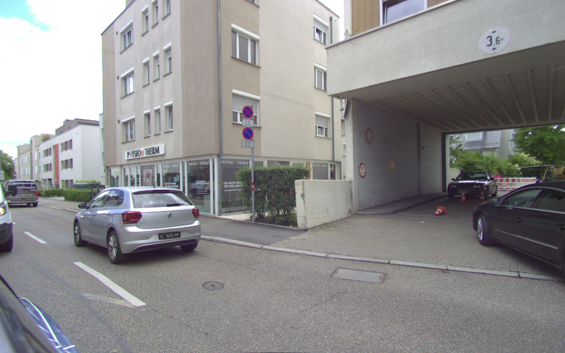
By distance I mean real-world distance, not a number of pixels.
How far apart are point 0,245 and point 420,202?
536 inches

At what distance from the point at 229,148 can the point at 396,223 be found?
707 cm

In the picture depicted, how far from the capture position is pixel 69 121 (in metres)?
51.0

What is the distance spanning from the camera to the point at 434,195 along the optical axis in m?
15.3

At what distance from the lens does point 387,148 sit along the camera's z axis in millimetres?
12382

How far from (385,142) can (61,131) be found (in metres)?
61.0

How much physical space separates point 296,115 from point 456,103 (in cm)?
737

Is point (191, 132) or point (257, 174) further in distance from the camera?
point (191, 132)

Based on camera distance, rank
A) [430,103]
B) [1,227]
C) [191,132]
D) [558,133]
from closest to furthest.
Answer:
1. [1,227]
2. [430,103]
3. [191,132]
4. [558,133]

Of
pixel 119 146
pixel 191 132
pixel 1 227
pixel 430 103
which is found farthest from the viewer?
pixel 119 146

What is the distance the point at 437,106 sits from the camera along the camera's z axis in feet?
38.5

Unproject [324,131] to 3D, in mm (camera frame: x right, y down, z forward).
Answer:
(2822, -2631, 17949)

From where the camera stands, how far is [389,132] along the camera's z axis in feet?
41.4

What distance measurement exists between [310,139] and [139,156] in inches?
378

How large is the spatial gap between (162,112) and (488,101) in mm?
14349

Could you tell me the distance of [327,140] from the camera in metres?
17.8

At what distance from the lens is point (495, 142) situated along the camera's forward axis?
3850cm

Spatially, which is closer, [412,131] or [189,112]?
[189,112]

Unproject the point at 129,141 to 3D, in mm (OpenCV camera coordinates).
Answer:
(-8985, -1962, 17713)

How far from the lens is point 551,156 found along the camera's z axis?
3440 centimetres

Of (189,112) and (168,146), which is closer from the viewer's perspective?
(189,112)

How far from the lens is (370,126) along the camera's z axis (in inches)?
441

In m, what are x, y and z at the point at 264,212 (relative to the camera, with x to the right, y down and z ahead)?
(-0.45, 1.16, 9.52)
